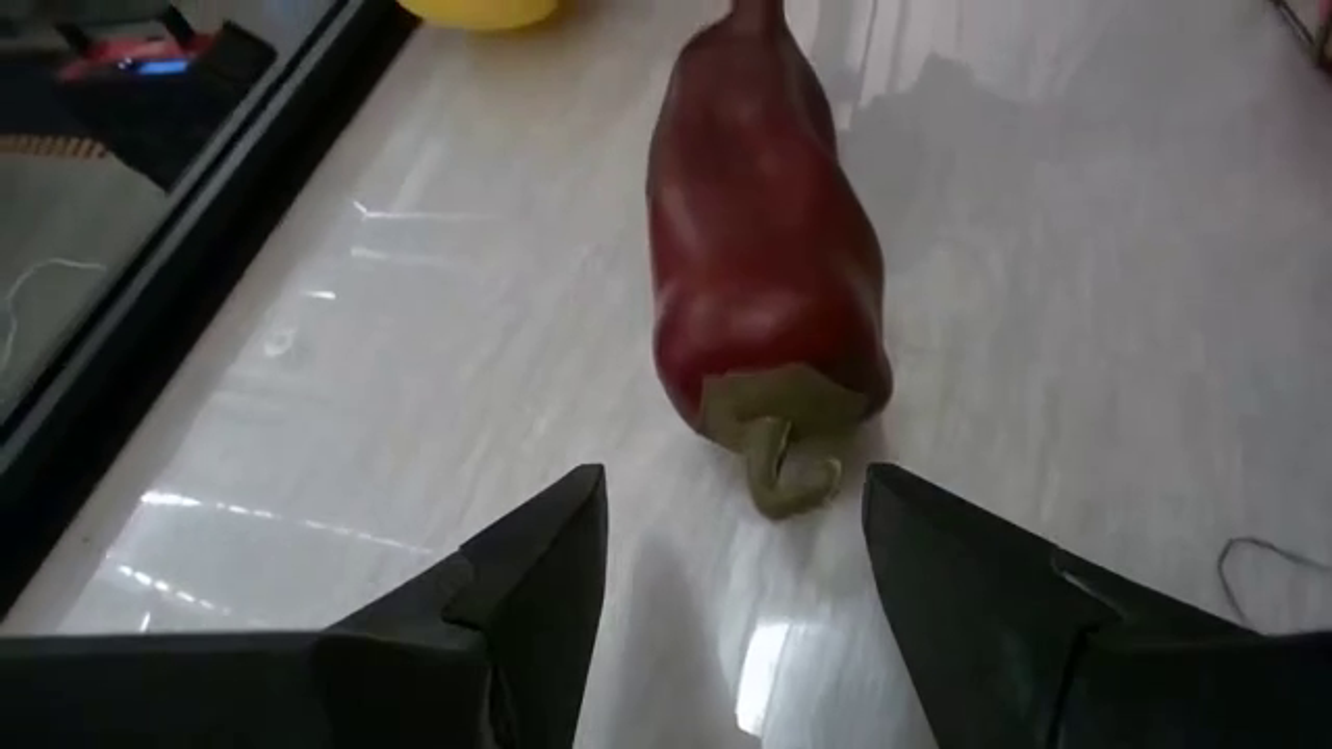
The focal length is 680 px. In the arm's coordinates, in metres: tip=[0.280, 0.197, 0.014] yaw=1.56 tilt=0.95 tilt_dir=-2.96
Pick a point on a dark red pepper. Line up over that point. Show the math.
Dark red pepper: pixel (760, 271)
Going straight down, the gripper lands at: (752, 534)
Offset right in the image ≈ 0.009 m
Offset up in the image ≈ 0.027 m
Image right, in the arm's axes = (cos(yaw), sin(yaw)) = (cos(1.56), sin(1.56)) = (0.011, 1.000)
Image up, in the arm's axes = (-sin(yaw), cos(yaw)) = (-1.000, 0.011)
Move = offset right × image right + offset up × image up = 0.009 × (0.011, 1.000) + 0.027 × (-1.000, 0.011) = (-0.027, 0.009) m
New position = tip + move = (0.280, 0.197) + (-0.027, 0.009) = (0.253, 0.206) m
Length of the move = √((-0.027)² + 0.009²) = 0.028 m
Lined up before moving (within 0.02 m)? 0.028 ≥ 0.02, so no
